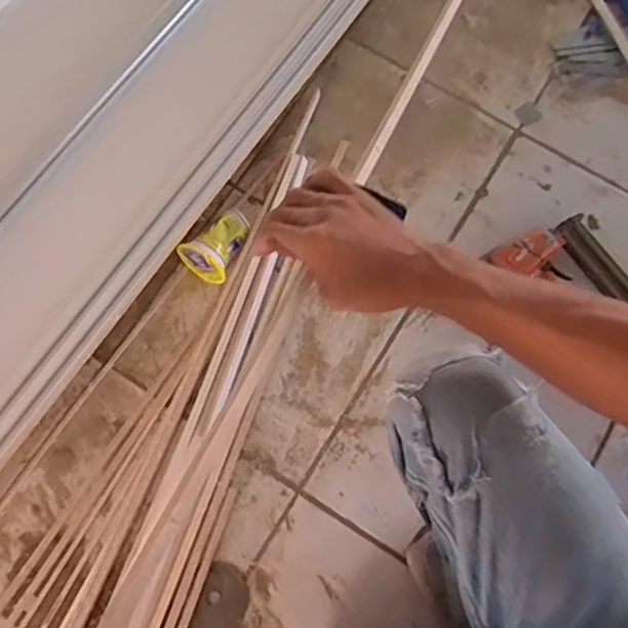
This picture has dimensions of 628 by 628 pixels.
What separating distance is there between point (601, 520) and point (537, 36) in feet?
2.534

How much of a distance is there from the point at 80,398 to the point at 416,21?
730mm

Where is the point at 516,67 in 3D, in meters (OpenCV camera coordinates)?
(0.312, -0.380, 0.908)

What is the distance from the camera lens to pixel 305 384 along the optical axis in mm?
774

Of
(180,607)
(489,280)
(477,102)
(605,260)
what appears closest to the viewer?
(489,280)

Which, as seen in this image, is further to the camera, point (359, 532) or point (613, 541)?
point (359, 532)

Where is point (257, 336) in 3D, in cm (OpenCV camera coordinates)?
(-7.5, 2.9, 77.9)

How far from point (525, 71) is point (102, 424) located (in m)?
0.805

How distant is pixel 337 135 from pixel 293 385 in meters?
0.373

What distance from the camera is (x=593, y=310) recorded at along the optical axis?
396 millimetres

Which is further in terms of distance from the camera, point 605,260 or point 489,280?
point 605,260

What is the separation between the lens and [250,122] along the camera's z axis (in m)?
0.845

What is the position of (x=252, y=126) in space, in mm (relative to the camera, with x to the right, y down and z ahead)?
(-87, -268, 844)

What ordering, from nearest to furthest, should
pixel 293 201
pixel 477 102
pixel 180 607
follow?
1. pixel 293 201
2. pixel 180 607
3. pixel 477 102

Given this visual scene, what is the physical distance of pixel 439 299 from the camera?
1.395 ft

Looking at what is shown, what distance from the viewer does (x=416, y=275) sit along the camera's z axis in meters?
0.427

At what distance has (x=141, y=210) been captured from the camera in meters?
0.818

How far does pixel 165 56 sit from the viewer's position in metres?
0.889

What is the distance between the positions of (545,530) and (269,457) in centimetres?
38.5

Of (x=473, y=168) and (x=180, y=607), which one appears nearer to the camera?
(x=180, y=607)

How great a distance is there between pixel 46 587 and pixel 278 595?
0.278 m

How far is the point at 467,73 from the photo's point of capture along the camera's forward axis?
2.937 feet

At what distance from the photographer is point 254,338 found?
77.9 centimetres
